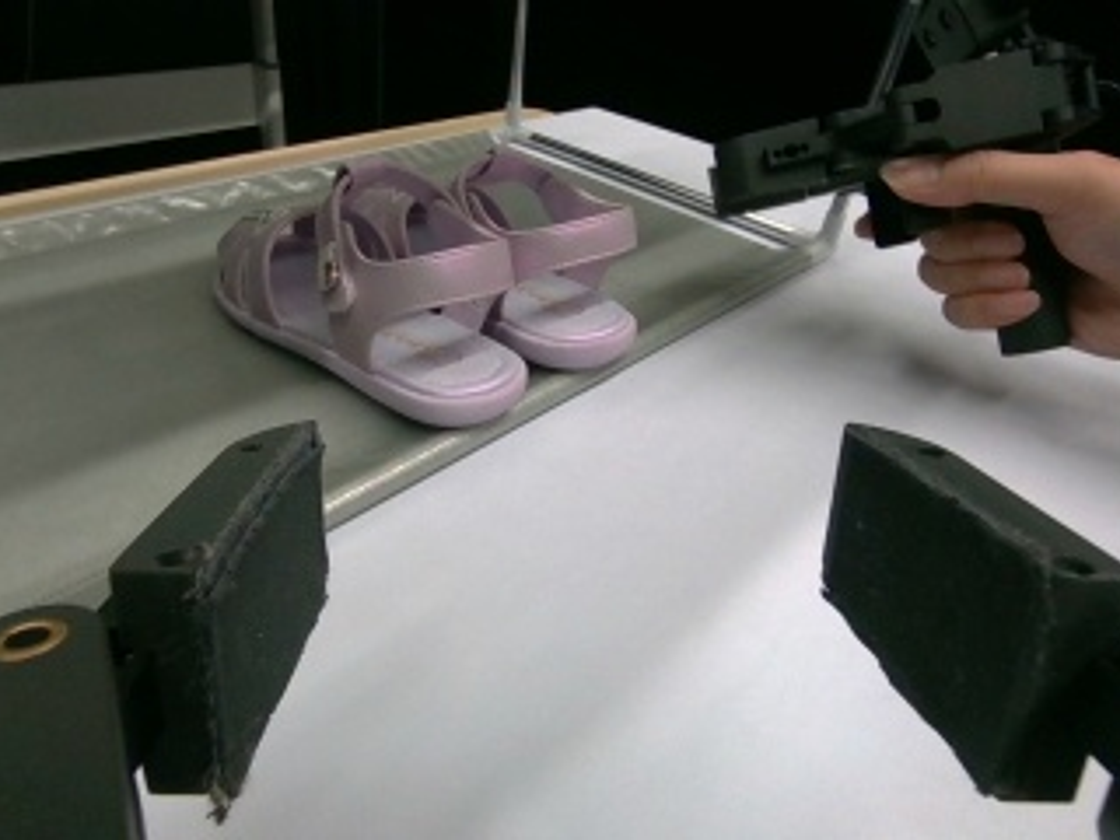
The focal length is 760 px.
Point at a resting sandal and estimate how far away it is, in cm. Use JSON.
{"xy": [334, 295], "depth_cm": 26.1}
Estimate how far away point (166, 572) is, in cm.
6.6
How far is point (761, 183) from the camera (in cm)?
30.6
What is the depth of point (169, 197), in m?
0.419
